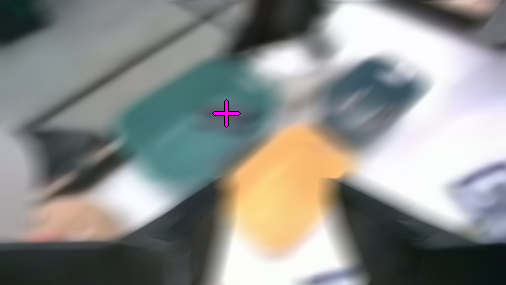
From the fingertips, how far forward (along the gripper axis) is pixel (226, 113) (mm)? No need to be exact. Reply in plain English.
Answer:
Around 326 mm to go.
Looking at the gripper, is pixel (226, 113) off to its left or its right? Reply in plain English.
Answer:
Easy: left.
